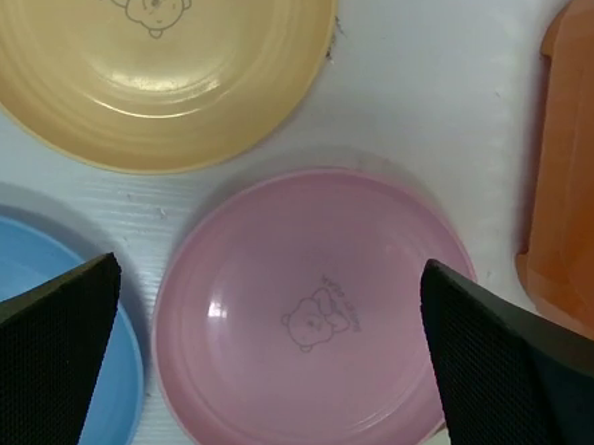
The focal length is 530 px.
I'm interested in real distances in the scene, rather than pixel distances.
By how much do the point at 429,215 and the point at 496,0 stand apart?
0.448 ft

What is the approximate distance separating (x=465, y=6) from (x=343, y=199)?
138mm

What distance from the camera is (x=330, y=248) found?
32.7cm

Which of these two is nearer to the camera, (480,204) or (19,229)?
(19,229)

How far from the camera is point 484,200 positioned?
33.8 cm

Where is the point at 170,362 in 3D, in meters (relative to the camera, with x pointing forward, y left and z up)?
(0.324, 0.077, -0.086)

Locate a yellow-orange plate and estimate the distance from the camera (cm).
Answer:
(136, 12), 28.5 cm

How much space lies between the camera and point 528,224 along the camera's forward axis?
0.34 metres

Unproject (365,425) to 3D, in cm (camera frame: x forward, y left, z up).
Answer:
(35.5, -4.6, -13.5)

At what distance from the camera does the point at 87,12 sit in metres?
0.28

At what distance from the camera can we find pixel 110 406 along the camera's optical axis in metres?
0.32

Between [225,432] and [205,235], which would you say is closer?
[205,235]

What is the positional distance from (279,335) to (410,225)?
0.354 feet

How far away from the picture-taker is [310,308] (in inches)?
13.10

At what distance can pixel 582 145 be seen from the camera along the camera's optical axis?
0.886 ft

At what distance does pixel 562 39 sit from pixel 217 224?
0.23 metres

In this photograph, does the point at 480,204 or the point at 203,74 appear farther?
the point at 480,204

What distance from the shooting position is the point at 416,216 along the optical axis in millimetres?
331

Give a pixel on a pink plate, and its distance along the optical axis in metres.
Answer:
(310,327), 0.335 metres
